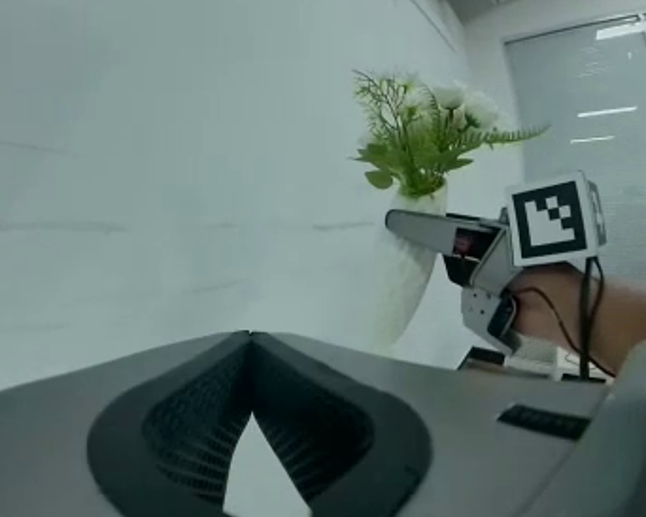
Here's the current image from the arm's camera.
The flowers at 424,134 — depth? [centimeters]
Roughly 27.8 cm.

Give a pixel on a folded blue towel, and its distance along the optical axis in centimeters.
No folded blue towel in view, so I can't say.

